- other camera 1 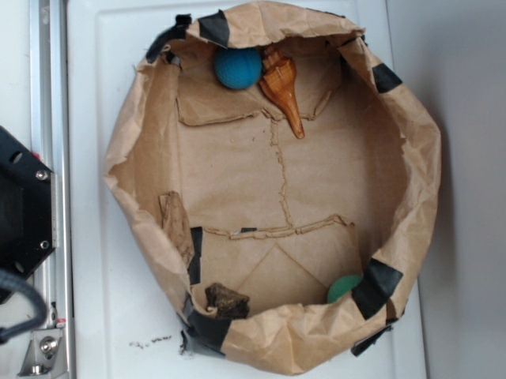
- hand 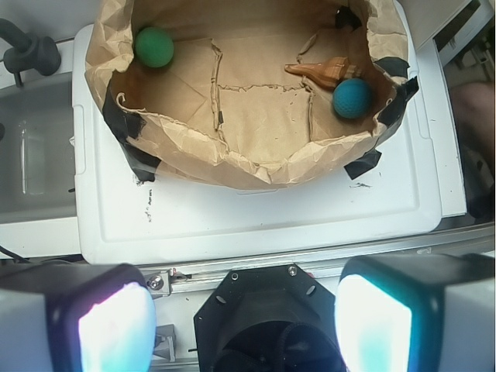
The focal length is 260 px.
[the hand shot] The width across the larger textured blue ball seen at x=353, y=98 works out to 38 mm.
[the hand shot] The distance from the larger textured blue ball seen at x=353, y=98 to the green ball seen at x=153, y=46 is 212 mm.
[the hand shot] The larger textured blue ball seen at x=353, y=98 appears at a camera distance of 253 mm.
